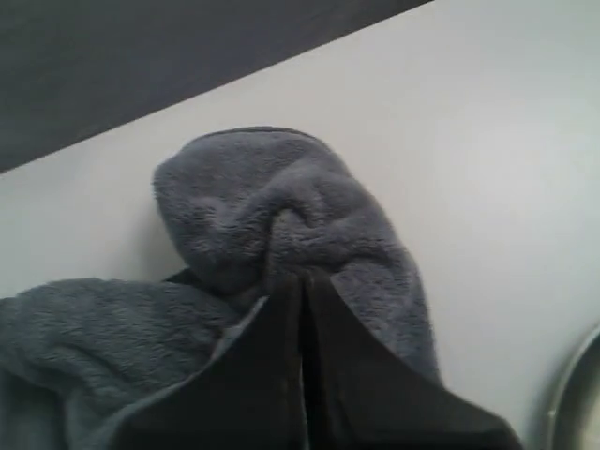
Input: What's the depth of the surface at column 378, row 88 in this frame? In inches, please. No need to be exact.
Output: Looks like 16 in.
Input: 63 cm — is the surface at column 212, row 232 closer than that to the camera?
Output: Yes.
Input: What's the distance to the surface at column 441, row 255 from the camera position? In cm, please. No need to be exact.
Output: Looks like 33 cm.
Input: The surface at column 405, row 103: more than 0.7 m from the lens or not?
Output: No.
